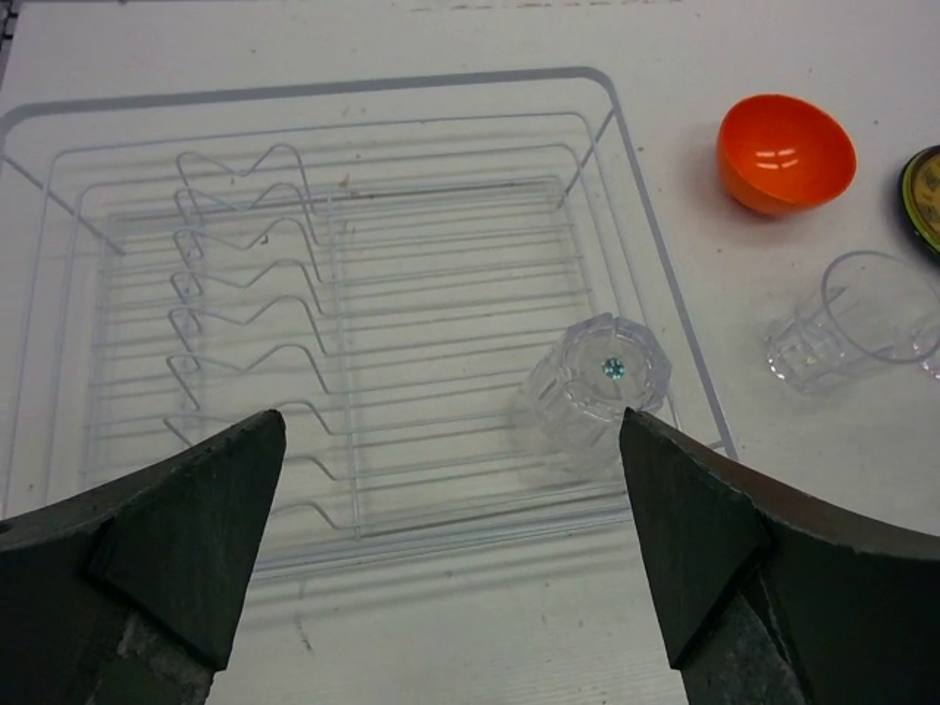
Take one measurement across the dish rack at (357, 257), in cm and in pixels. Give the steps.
True size ≈ 50.6 cm
Edge pixels: (18, 347), (682, 300)
Size in pixels = √((682 - 18)² + (347 - 300)²) = 666 px
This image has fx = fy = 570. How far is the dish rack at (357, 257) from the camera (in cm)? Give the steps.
Distance from the camera = focal length × true size / size in pixels = 570 × 50.6 / 666 = 43.3 cm
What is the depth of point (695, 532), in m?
0.101
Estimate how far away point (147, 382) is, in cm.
41.4
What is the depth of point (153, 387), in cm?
41.3
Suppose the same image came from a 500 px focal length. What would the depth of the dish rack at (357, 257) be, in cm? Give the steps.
Distance from the camera = focal length × true size / size in pixels = 500 × 50.6 / 666 = 38.0 cm
